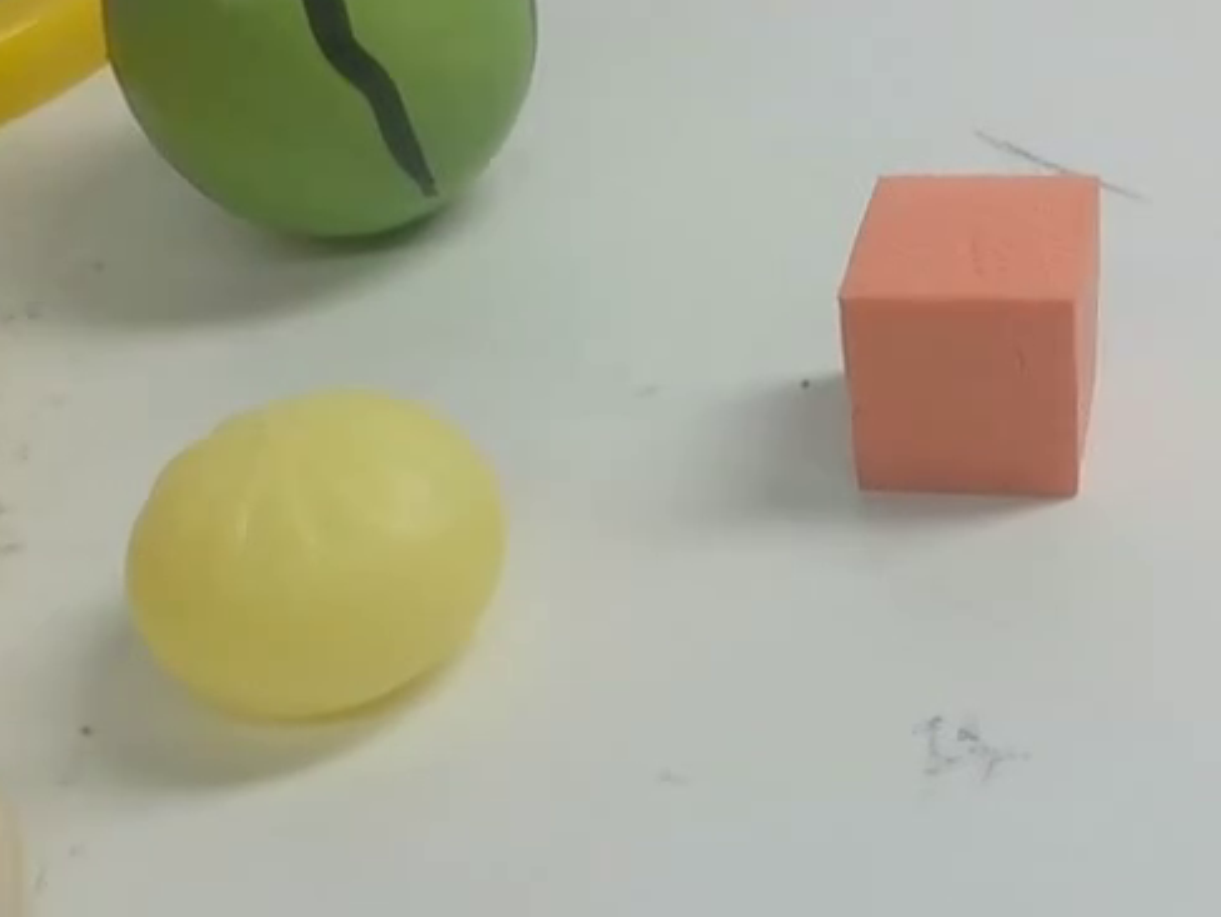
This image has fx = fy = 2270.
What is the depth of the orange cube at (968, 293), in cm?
33.0
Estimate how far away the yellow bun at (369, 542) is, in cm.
31.1
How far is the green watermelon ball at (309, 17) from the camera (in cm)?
37.5
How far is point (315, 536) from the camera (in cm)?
30.5
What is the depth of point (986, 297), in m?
0.32
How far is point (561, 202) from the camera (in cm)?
42.2
